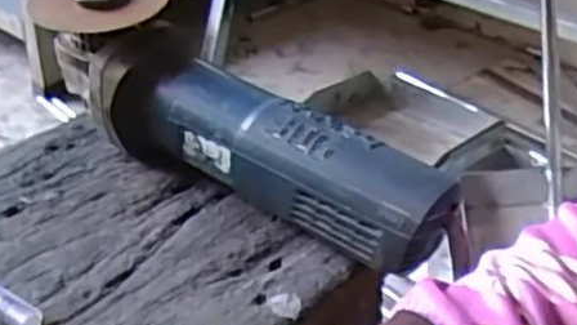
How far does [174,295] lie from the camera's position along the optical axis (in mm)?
409

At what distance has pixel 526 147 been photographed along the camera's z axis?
1.215 metres

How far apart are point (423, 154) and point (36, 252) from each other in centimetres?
89.8

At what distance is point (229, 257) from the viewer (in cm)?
43.6

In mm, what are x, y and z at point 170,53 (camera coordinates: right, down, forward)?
(-72, -66, 485)

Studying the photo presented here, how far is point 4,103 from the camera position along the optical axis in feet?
4.556

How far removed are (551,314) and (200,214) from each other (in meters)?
0.223

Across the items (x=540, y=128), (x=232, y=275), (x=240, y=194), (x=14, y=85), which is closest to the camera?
(x=232, y=275)

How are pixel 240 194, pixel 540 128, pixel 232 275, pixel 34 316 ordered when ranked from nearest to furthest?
pixel 34 316 < pixel 232 275 < pixel 240 194 < pixel 540 128

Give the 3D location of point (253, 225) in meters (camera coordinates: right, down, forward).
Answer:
(-0.020, 0.035, 0.460)

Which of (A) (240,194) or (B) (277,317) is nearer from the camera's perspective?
(B) (277,317)

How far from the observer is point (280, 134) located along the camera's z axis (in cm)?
43.0

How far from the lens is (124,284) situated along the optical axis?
0.416 m

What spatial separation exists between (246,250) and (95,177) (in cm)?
11.9

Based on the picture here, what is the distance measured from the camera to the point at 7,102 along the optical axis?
1.396 m

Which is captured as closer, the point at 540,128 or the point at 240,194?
the point at 240,194

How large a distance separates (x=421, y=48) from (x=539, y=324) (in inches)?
53.34

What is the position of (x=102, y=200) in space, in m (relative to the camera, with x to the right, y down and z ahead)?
(-0.111, 0.023, 0.477)

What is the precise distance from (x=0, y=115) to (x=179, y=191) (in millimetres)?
973

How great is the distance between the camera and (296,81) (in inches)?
57.72

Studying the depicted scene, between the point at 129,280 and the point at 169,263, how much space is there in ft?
0.077

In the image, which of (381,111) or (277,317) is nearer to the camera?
(277,317)

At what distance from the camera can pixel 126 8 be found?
0.493m
